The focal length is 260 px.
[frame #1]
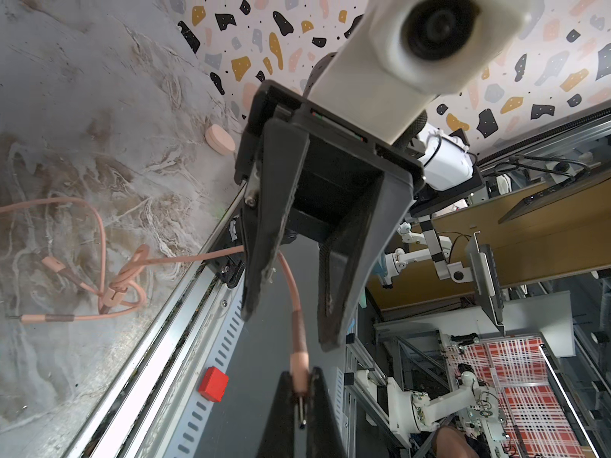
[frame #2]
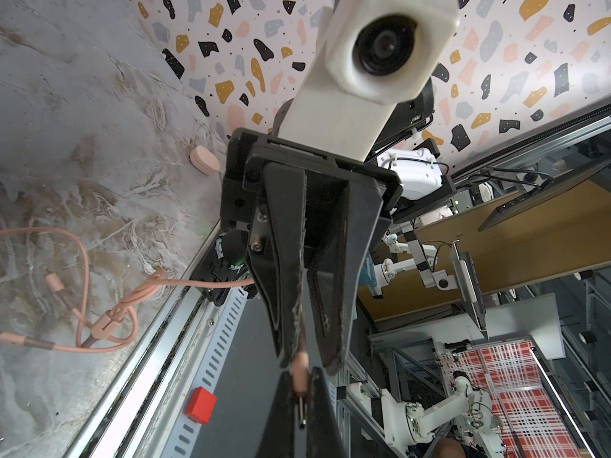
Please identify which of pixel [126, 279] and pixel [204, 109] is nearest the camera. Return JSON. {"result": "pixel [126, 279]"}
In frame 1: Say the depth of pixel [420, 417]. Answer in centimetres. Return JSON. {"result_cm": 77.6}
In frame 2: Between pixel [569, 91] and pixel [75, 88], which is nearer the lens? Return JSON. {"result": "pixel [75, 88]"}
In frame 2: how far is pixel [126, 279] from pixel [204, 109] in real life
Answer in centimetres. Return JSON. {"result_cm": 48.8}
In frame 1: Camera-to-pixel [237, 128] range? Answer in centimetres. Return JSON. {"result_cm": 59.7}
